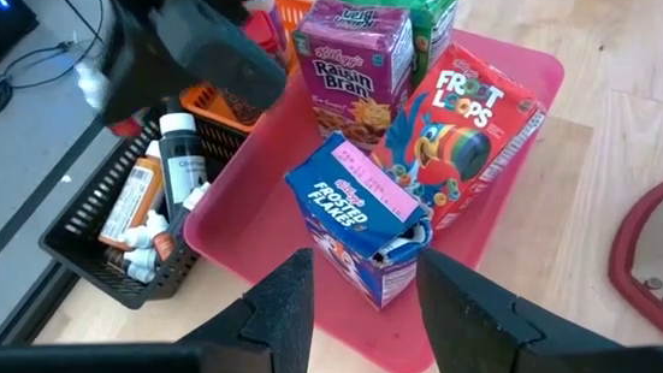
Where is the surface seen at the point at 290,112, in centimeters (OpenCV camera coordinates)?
(-3.4, -6.2, 32.6)

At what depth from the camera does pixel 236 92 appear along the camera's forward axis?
16.8cm

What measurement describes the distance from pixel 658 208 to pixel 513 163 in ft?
0.37

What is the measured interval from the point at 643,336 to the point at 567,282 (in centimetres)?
5.4

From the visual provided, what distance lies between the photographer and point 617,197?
0.30m

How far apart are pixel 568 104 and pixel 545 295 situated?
17.5 cm

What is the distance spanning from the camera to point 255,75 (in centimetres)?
16.7

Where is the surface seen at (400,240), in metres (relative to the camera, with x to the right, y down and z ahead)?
(0.034, 0.027, 0.194)

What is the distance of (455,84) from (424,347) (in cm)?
18.1

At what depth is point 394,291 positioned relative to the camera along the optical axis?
9.43 inches

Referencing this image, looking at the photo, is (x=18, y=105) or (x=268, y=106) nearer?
(x=268, y=106)

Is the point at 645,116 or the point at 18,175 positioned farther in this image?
the point at 18,175

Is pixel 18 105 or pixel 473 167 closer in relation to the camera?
pixel 473 167

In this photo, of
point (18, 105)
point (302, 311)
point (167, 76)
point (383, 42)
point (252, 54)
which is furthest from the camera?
point (18, 105)

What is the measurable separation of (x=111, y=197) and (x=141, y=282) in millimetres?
79

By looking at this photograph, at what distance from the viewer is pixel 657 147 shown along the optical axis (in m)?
0.32

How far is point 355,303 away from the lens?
0.29m

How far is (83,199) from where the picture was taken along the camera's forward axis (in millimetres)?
315

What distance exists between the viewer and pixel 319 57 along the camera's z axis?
0.27 m

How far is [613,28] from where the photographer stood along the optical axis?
0.38m

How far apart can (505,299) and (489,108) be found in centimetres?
20.1

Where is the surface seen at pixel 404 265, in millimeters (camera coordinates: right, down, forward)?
(36, 39, 193)

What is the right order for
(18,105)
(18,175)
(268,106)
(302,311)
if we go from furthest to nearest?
(18,105), (18,175), (268,106), (302,311)
